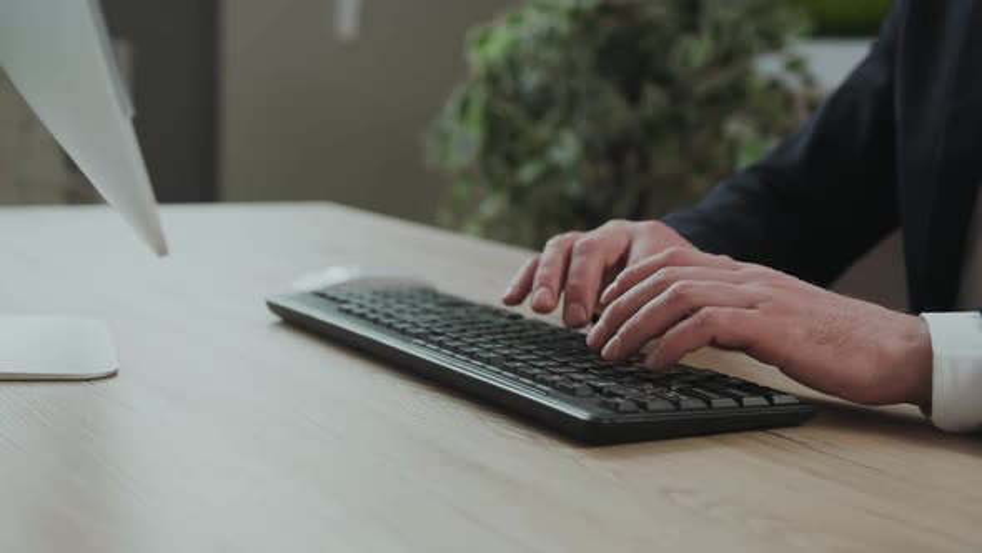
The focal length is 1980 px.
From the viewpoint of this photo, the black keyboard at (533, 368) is 1.24 meters away.
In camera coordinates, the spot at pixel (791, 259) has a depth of 1.81 meters.
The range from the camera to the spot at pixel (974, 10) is 1.68 meters.
